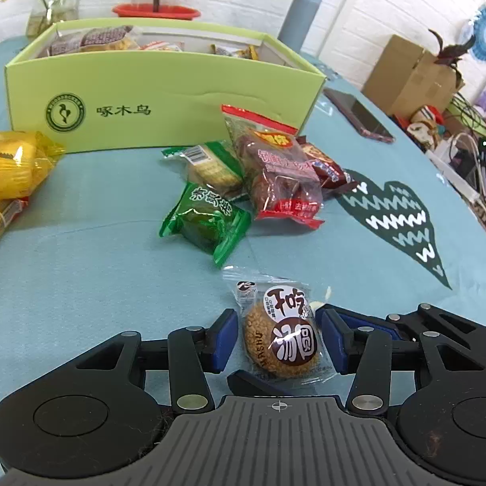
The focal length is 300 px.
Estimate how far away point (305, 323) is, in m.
0.14
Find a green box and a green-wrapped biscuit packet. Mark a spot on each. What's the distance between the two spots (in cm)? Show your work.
Green box: pixel (65, 97), depth ≈ 15.9 cm
Green-wrapped biscuit packet: pixel (202, 216), depth ≈ 17.2 cm
Offset in the image plane ≈ 15.0 cm
Depth offset = 17.2 - 15.9 = 1.3 cm
Total distance = √(offset in the image plane² + depth offset²) = √(15.0² + 1.3²) = 15.1 cm
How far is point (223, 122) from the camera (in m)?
0.25
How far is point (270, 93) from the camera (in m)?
0.24
